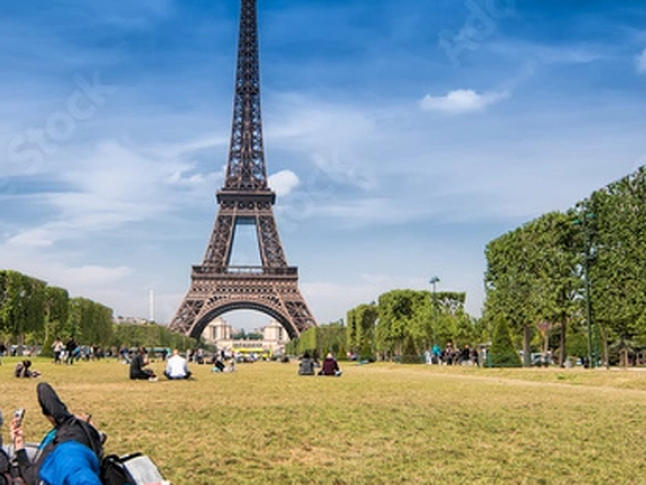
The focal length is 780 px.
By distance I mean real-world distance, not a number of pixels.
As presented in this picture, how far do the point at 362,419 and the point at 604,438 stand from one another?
3.56 m

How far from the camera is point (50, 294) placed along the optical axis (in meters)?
68.8

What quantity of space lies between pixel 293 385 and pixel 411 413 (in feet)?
35.0

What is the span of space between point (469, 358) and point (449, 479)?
4992 centimetres

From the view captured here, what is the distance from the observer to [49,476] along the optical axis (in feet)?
16.9

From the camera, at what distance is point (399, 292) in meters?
68.8

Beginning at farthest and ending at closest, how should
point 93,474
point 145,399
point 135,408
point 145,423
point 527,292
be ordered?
point 527,292, point 145,399, point 135,408, point 145,423, point 93,474

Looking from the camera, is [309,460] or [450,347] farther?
[450,347]

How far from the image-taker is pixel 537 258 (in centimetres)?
4266

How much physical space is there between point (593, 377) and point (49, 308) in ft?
176

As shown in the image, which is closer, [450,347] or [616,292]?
[616,292]

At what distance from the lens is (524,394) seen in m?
19.2

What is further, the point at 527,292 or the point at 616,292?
the point at 527,292

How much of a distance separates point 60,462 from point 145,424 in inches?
243

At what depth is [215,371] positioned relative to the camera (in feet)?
127

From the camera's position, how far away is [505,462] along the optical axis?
792 cm

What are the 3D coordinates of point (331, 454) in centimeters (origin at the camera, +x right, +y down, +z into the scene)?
(9, 230, 842)

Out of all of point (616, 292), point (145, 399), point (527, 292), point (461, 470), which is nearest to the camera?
point (461, 470)

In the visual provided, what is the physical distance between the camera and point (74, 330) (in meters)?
75.6

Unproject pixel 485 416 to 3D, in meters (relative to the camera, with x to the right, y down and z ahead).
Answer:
(2.60, 2.81, 12.67)

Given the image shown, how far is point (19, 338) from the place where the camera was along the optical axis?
69526 millimetres

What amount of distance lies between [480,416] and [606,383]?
14.6 metres

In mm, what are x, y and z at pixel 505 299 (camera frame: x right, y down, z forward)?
(10288, 3212, 44769)
